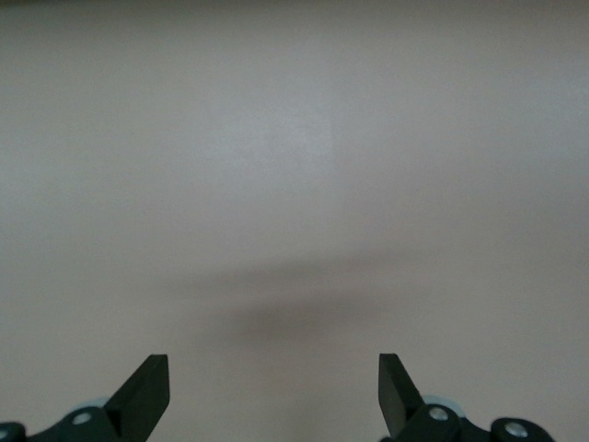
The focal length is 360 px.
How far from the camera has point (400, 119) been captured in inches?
22.70

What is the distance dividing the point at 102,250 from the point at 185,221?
14.5cm

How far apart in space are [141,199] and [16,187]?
0.20m

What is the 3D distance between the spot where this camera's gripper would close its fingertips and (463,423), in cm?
8.6

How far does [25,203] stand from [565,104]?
89.6 cm

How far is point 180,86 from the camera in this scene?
0.56 metres

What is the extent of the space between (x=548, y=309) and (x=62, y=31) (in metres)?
0.92

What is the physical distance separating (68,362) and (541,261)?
2.709 ft

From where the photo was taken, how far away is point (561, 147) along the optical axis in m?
0.59

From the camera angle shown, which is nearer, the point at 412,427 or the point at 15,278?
the point at 412,427

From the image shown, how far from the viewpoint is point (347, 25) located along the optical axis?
55.9cm

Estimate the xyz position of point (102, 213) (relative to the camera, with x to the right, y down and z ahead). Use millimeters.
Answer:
(-316, -19, 576)

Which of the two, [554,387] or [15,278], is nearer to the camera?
[15,278]

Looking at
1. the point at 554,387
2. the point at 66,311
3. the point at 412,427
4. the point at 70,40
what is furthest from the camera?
the point at 554,387

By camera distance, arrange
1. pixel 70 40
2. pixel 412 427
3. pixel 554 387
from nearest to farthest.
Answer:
pixel 412 427
pixel 70 40
pixel 554 387

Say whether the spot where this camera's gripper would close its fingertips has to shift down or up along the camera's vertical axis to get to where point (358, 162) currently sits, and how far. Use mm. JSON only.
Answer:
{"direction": "up", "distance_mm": 164}

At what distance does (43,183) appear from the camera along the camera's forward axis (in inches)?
22.34

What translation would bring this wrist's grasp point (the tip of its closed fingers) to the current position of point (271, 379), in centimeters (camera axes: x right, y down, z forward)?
(-3.5, 20.5, 44.9)

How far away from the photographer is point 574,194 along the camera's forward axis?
1.965 feet

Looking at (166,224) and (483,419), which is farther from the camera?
(483,419)

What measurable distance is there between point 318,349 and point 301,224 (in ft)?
0.71

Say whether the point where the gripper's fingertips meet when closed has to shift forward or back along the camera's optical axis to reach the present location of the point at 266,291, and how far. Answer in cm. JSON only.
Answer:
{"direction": "forward", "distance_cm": 43.3}

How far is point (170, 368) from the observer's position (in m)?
0.61

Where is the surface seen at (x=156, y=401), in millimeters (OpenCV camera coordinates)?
(-55, 69, 139)

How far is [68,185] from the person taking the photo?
56.9cm

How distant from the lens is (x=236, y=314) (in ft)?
1.97

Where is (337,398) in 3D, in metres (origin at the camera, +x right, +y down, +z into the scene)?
(0.070, 0.303, 0.621)
